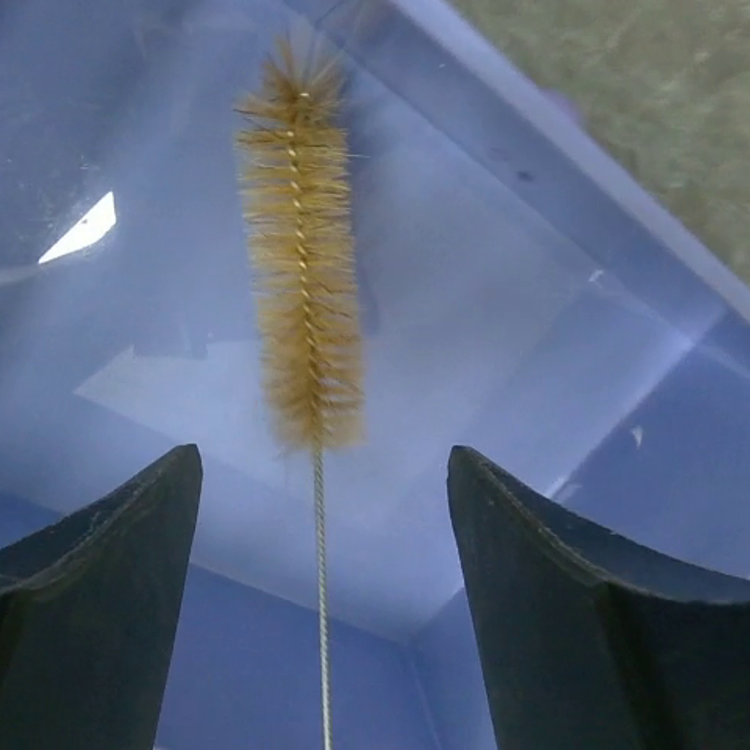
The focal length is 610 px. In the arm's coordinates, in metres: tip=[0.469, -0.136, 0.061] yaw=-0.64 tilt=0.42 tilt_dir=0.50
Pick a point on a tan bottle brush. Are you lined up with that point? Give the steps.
Tan bottle brush: at (300, 266)
Going straight down, the gripper lands at: (307, 414)
Error right in the image ≈ 0.001 m
Error up in the image ≈ 0.039 m
Image right, in the arm's axes = (cos(yaw), sin(yaw)) = (cos(-0.64), sin(-0.64)) = (0.802, -0.597)
Image up, in the arm's axes = (-sin(yaw), cos(yaw)) = (0.597, 0.802)
Move = error right × image right + error up × image up = 0.001 × (0.802, -0.597) + 0.039 × (0.597, 0.802) = (0.024, 0.031) m
Goal = tip + move = (0.469, -0.136) + (0.024, 0.031) = (0.493, -0.105) m
Distance to move = √(0.024² + 0.031²) = 0.039 m
Lined up (within 0.02 m)? 0.039 ≥ 0.02, so no
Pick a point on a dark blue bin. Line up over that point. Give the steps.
Dark blue bin: at (583, 233)
Going straight down, the gripper lands at: (307, 414)
Error right in the image ≈ 0.082 m
Error up in the image ≈ 0.042 m
Image right, in the arm's axes = (cos(yaw), sin(yaw)) = (cos(-0.64), sin(-0.64)) = (0.802, -0.597)
Image up, in the arm's axes = (-sin(yaw), cos(yaw)) = (0.597, 0.802)
Move = error right × image right + error up × image up = 0.082 × (0.802, -0.597) + 0.042 × (0.597, 0.802) = (0.091, -0.015) m
Goal = tip + move = (0.469, -0.136) + (0.091, -0.015) = (0.560, -0.151) m
Distance to move = √(0.091² + (-0.015)²) = 0.092 m
Lined up to begin with (within 0.02 m)? 0.092 ≥ 0.02, so no
